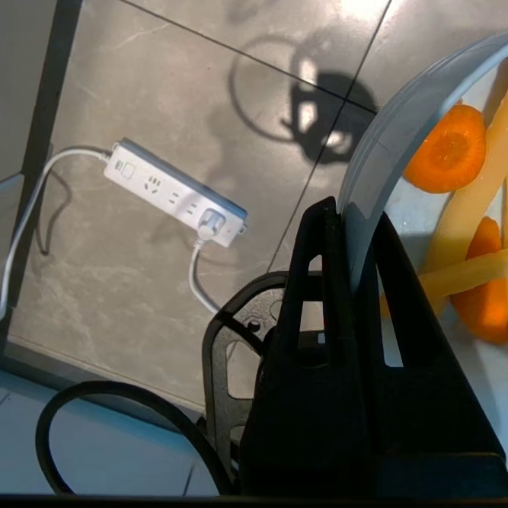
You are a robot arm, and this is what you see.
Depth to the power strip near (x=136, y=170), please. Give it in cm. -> 70.9 cm.
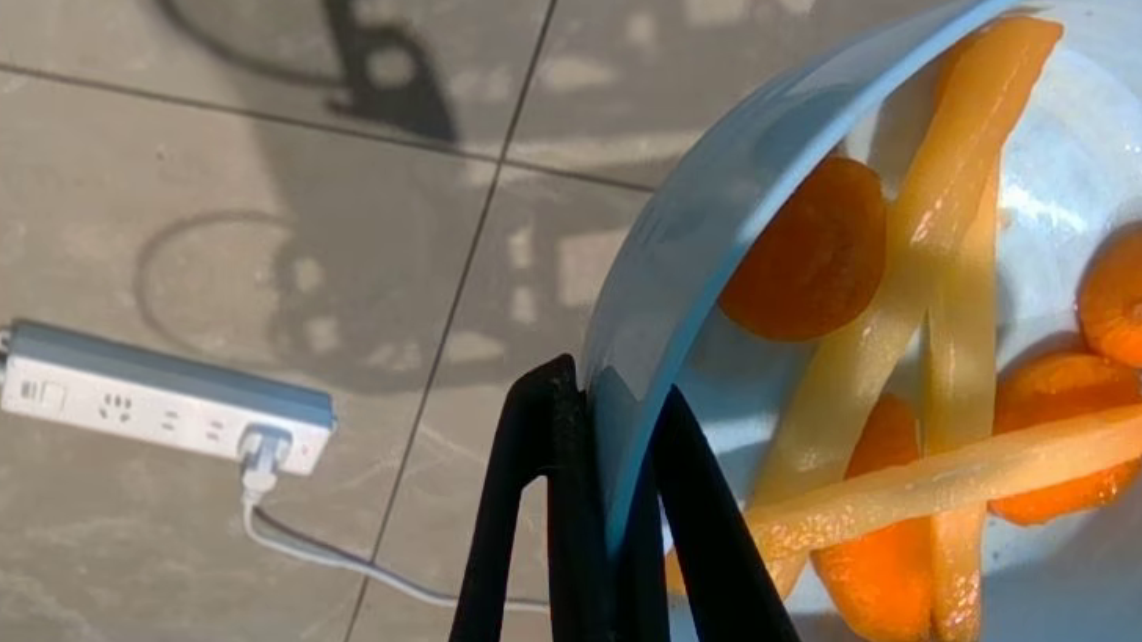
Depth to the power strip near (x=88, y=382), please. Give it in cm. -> 65.3 cm.
